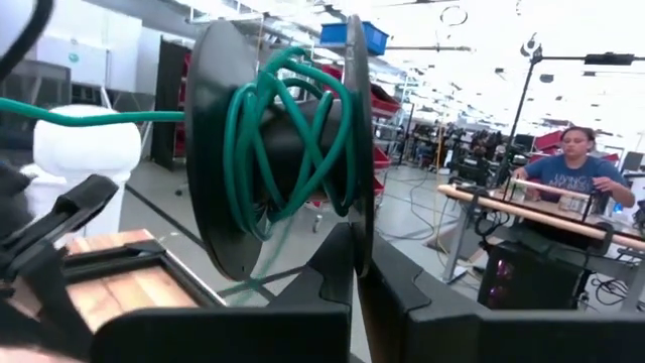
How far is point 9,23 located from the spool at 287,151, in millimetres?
4727 millimetres or so.
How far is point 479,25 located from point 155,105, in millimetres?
4578 millimetres or so.
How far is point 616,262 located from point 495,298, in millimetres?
698 millimetres or so.
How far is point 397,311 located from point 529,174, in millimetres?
2695 millimetres or so.
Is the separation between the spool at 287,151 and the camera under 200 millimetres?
yes
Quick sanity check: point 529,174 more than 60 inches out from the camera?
yes
